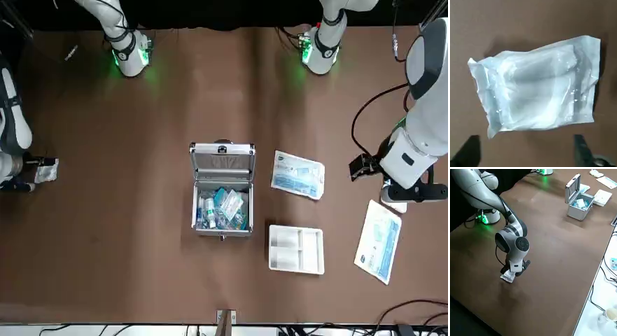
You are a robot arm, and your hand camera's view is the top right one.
Relative to the gripper's current aim, how far over and up or down is the crinkled whitish packet seen at (536, 86)? (Unit: millimetres) -> 7 mm to the right and 42 mm up, then it's aligned.
How far must you still advance to be level with the crinkled whitish packet seen at (536, 86)? (Unit: millimetres) -> 16 mm from the fingertips.
